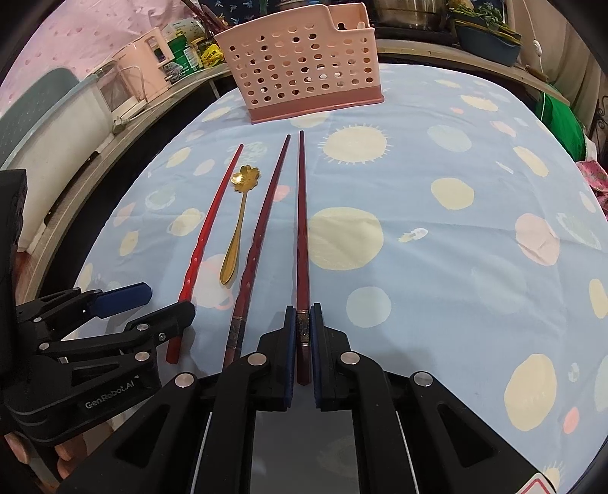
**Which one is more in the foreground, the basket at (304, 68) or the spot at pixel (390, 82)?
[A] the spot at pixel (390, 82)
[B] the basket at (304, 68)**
[B] the basket at (304, 68)

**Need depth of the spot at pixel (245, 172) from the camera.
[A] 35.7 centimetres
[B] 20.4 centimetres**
[B] 20.4 centimetres

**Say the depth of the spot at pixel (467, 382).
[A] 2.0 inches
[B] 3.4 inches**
[B] 3.4 inches

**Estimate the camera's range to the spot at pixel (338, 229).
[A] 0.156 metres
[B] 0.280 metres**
[A] 0.156 metres

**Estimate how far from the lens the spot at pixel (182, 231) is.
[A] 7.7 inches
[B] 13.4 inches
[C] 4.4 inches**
[A] 7.7 inches

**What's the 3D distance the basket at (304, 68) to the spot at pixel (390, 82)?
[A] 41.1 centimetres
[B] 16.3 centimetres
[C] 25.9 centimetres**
[B] 16.3 centimetres

